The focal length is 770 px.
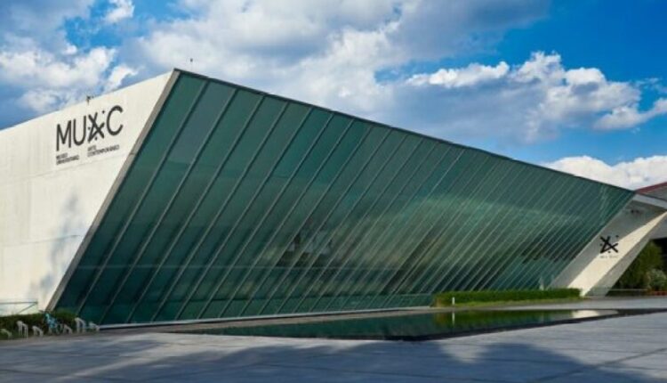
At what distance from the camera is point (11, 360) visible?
1541 cm

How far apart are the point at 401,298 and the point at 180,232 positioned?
48.9 ft

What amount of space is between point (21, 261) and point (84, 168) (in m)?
4.88

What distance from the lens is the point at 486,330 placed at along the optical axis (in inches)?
803

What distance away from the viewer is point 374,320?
1145 inches

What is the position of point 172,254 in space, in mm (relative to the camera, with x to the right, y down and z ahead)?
(-5320, 2066, 25328)

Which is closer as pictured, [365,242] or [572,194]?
[365,242]

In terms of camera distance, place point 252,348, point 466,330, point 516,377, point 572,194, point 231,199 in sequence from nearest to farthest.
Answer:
point 516,377
point 252,348
point 466,330
point 231,199
point 572,194

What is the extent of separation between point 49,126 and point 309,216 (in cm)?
974

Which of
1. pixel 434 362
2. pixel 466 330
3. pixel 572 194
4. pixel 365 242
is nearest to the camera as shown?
pixel 434 362

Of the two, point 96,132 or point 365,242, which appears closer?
point 96,132

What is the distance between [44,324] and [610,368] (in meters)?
16.8

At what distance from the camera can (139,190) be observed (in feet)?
75.9

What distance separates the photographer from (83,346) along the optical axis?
1816 cm

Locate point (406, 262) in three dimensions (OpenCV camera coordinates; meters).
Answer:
(3.36, 3.24, 35.19)

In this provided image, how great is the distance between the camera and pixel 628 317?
26344 millimetres

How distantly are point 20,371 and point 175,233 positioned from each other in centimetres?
1181

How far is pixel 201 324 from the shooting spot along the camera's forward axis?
2673 cm

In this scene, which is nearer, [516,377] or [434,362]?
[516,377]

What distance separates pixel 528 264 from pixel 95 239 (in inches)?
1085

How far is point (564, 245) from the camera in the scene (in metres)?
45.8

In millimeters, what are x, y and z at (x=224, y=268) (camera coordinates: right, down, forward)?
(-3881, 2740, 27375)

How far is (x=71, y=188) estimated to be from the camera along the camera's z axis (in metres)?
24.4
